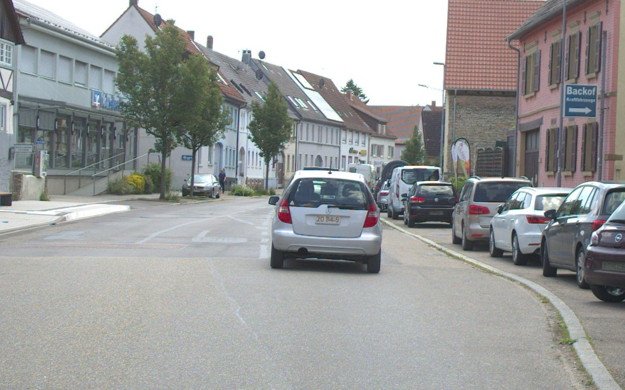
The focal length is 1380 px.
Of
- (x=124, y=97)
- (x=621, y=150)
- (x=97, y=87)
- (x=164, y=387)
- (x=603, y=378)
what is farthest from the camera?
(x=124, y=97)

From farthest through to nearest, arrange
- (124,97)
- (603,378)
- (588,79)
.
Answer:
(124,97), (588,79), (603,378)

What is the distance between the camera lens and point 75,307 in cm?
1532

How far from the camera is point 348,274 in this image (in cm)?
2145

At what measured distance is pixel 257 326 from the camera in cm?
1384

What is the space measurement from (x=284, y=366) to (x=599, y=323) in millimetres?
5429

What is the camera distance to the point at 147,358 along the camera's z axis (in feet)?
36.8

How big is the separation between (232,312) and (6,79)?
35.1m

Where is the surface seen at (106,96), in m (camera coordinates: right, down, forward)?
(-11.26, -5.35, 75.68)

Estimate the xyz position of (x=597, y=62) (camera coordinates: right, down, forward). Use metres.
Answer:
(9.28, -4.30, 44.95)

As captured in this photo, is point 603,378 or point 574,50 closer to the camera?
point 603,378

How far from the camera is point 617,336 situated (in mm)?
13950

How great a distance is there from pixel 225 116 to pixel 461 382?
67381mm

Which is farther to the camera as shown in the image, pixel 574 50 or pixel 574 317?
pixel 574 50

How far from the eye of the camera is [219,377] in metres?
10.4

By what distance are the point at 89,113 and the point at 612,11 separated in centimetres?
3625

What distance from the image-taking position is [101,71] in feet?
246

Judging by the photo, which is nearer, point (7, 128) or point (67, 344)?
point (67, 344)

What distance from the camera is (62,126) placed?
68.0 m

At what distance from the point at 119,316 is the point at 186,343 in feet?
7.37

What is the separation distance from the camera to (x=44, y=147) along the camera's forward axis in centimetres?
5695

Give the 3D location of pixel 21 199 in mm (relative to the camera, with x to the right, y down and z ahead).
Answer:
(-9973, 150, 47457)

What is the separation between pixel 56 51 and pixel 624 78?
34.2m
